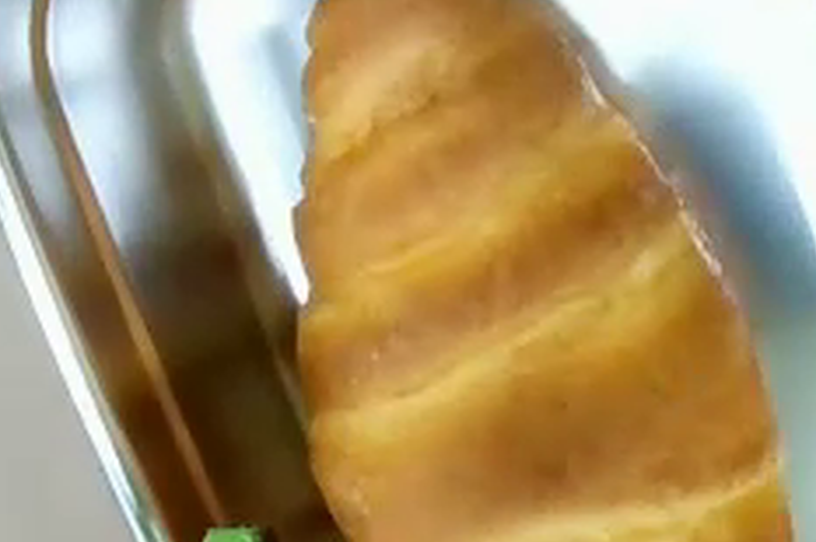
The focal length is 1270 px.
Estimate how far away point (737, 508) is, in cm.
17.2
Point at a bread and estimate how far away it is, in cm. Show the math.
Pixel: (534, 379)
Edge pixels: (307, 396), (748, 338)
Size in pixels = √((748 - 307)² + (396 - 338)²) = 445 px
True size ≈ 6.3 cm
Distance = focal length × true size / size in pixels = 1270 × 6.3 / 445 = 18.0 cm
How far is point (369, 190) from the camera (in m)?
0.17
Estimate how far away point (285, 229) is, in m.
0.20
